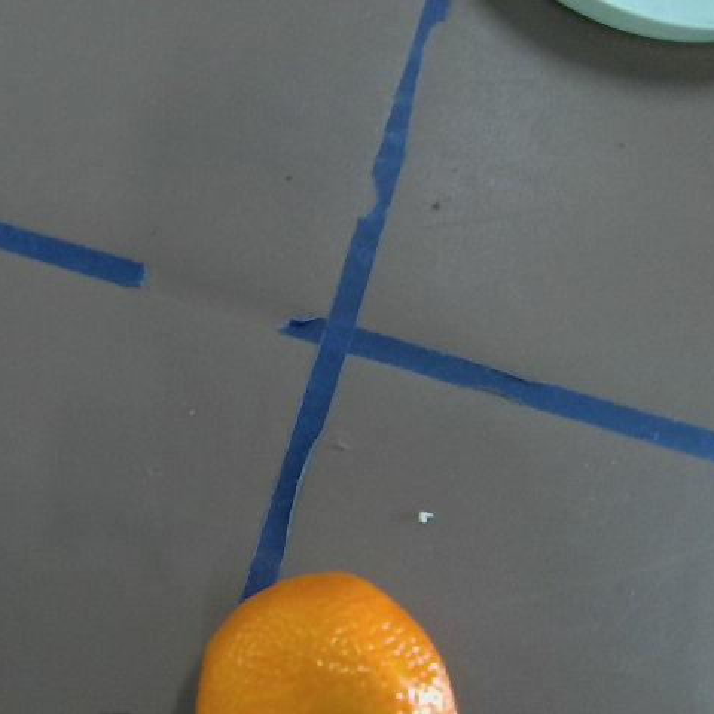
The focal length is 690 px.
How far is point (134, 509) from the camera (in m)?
0.23
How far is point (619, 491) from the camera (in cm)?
23.1
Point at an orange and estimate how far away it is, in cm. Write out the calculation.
Pixel: (322, 643)
Opposite edges: (208, 643), (432, 643)
Size in the image = 432 - 208 = 224 px
True size ≈ 6.3 cm
Distance from the camera = focal length · true size / size in the image = 690 · 6.3 / 224 = 19.4 cm
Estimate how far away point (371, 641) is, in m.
0.18
